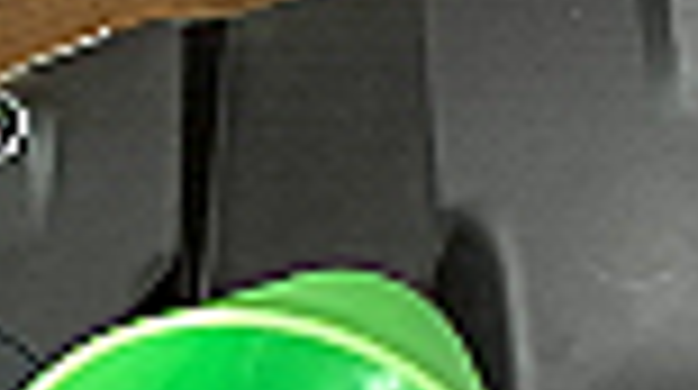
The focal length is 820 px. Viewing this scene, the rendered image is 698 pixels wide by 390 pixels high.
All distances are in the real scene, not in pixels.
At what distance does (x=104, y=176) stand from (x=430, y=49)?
268mm

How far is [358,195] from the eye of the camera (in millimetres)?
530

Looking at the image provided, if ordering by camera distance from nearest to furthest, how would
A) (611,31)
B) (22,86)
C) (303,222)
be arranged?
1. (611,31)
2. (303,222)
3. (22,86)

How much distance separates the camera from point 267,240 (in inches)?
22.19

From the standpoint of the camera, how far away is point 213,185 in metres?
0.60

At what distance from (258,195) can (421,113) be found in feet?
0.44

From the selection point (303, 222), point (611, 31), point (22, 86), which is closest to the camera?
point (611, 31)

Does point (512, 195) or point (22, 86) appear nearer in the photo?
point (512, 195)

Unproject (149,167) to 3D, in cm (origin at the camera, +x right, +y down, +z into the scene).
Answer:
(-14.0, -1.9, 58.8)

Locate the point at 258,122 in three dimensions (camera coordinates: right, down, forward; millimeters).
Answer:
(-65, -53, 598)

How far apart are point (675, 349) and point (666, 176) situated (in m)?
0.09

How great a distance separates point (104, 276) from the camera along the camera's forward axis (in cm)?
59.0

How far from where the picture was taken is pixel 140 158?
1.954 ft

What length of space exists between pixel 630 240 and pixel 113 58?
0.41 m

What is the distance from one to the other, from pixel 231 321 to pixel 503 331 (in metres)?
0.33

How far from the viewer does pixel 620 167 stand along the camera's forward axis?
0.42 m

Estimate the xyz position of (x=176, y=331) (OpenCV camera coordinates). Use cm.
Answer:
(-2.8, 2.2, 13.5)

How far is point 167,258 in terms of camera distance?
1.845ft

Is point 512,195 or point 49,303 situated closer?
point 512,195

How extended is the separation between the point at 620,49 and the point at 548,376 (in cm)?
17.7

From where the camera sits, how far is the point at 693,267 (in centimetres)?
39.3

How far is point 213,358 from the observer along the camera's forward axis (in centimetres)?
16.5

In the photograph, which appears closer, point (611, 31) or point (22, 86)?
point (611, 31)
